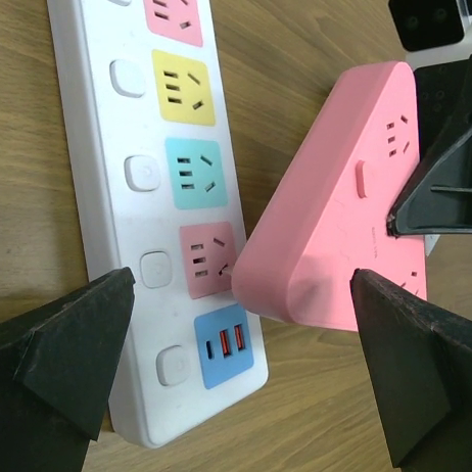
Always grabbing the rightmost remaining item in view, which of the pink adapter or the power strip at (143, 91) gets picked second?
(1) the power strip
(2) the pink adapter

1

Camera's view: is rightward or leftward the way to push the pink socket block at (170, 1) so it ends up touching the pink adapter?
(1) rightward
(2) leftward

1

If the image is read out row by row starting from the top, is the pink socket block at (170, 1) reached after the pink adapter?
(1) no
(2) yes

1

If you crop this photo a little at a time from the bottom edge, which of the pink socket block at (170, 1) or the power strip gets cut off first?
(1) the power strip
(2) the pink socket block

1

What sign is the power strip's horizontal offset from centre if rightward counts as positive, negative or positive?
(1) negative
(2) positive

1

